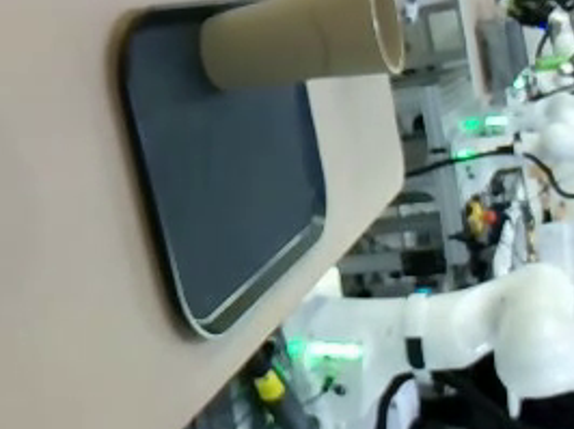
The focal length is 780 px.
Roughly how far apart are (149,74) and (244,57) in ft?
0.302

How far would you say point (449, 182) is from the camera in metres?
2.417

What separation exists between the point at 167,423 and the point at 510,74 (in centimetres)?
220.4

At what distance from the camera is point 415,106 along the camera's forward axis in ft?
8.528

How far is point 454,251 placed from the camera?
8.330 ft

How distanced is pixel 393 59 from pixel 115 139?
0.815 feet

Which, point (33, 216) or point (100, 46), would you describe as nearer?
point (33, 216)

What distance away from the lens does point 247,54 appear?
63.0 centimetres

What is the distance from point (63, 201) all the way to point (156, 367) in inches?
5.77

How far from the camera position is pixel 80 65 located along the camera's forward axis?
498mm

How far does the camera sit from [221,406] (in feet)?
2.935

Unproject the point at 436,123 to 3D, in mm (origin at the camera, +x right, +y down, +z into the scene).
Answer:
(482, -289, 2482)

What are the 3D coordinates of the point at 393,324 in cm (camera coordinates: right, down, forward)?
(15.3, 15.7, 111.2)

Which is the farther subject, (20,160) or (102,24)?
(102,24)

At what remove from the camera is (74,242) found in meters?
0.480

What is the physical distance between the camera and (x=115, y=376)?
50.4 cm

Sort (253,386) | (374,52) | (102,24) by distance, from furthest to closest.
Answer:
(253,386)
(374,52)
(102,24)

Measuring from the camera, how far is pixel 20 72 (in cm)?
44.4

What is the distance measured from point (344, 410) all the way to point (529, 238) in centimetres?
188.4

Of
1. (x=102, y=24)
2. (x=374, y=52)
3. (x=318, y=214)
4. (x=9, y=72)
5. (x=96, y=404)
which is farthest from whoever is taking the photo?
(x=318, y=214)

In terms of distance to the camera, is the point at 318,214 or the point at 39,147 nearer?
the point at 39,147

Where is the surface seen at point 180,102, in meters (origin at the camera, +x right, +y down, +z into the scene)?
(-0.084, -0.088, 0.612)

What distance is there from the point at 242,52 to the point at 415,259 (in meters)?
2.147
